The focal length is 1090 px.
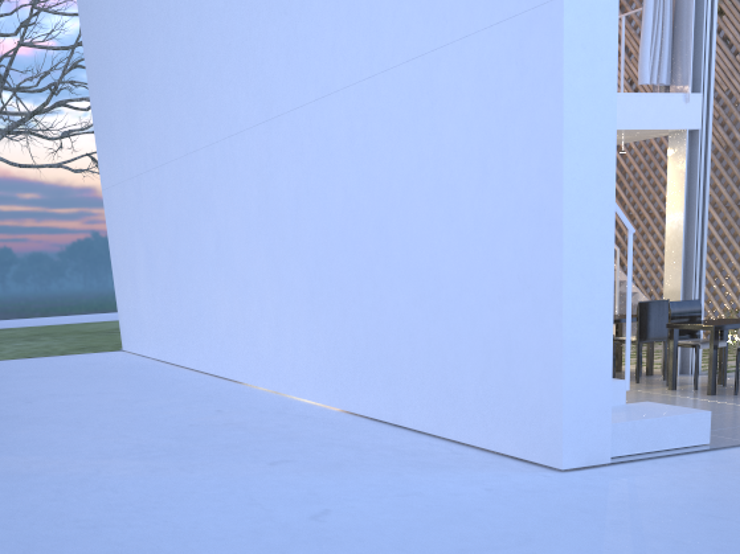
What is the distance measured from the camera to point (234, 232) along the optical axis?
6873 mm

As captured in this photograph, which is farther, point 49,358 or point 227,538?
point 49,358

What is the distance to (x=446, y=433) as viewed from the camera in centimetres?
439

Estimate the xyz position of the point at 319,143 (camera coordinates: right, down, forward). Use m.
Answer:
(-0.23, -0.57, 5.49)

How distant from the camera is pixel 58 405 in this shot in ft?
21.0

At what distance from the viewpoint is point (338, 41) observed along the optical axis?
5.21 m

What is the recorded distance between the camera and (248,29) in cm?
633

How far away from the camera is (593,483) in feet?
11.2

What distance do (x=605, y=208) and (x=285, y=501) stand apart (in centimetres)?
136

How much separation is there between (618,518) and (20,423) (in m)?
3.69

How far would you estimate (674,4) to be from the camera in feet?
20.3

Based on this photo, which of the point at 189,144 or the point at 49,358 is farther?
the point at 49,358

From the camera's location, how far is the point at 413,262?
461 cm

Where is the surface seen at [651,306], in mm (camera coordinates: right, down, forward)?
(1458, 148, 5882)

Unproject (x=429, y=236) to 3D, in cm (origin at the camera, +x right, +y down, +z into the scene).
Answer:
(23, -14, 447)

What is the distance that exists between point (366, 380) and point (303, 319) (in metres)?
0.83

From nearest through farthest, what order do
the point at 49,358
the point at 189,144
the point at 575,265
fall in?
the point at 575,265
the point at 189,144
the point at 49,358

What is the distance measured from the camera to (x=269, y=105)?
6110 millimetres

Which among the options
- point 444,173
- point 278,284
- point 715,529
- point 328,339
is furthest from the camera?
point 278,284

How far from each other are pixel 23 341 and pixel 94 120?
357 centimetres

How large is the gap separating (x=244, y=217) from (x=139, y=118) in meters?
2.51

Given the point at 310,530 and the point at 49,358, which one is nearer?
the point at 310,530

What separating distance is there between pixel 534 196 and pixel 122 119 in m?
6.24
